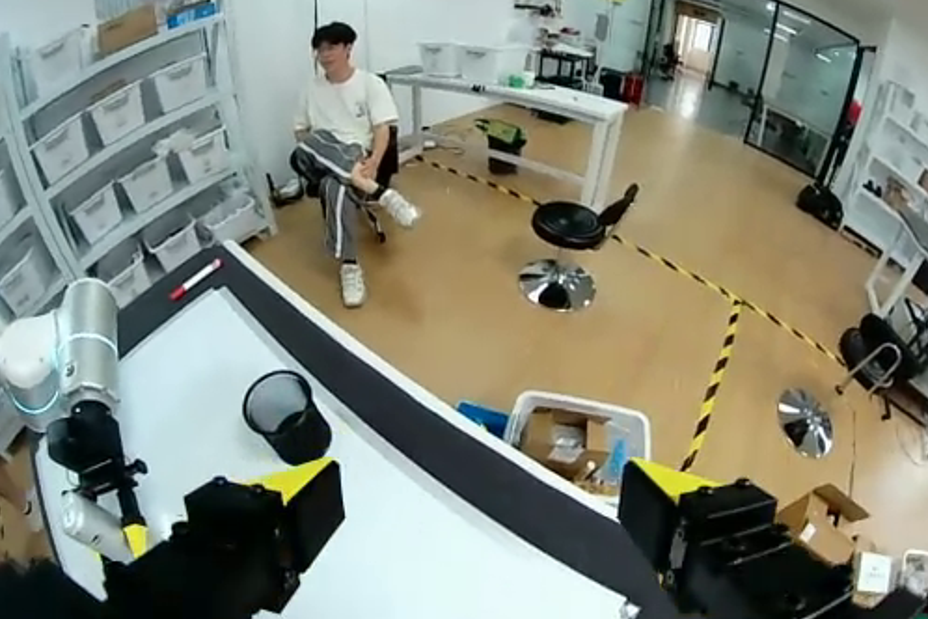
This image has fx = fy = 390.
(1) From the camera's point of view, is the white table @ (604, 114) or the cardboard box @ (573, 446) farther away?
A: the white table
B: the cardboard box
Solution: A: the white table
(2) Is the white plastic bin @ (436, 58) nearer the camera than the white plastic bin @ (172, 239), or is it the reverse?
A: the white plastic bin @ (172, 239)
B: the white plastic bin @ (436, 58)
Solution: A: the white plastic bin @ (172, 239)
